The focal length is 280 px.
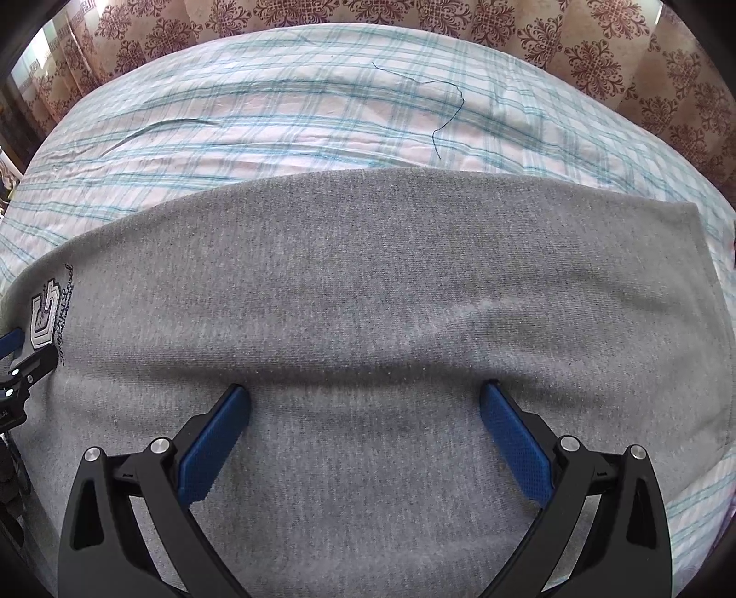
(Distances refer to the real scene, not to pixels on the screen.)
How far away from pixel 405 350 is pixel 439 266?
0.04m

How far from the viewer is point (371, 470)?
0.328 ft

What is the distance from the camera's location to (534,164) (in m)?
0.15

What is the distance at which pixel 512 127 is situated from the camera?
0.512 feet

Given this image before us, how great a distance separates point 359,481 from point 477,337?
0.258ft

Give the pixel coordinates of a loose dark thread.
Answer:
[462, 100]

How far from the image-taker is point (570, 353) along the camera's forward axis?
111 mm

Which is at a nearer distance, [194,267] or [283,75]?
[194,267]

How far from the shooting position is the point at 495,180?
139 millimetres

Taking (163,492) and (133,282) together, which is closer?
(163,492)

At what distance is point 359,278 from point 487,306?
2.35 inches

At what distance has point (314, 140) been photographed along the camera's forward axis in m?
0.16

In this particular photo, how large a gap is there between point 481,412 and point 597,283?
10.2 cm

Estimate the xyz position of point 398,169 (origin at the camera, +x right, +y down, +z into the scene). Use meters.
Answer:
(0.018, -0.073, 0.142)

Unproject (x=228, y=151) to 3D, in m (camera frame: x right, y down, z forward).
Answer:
(-0.094, -0.105, 0.159)

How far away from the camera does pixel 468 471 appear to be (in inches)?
3.86

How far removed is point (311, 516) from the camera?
0.303ft

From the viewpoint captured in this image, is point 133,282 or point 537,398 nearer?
point 537,398
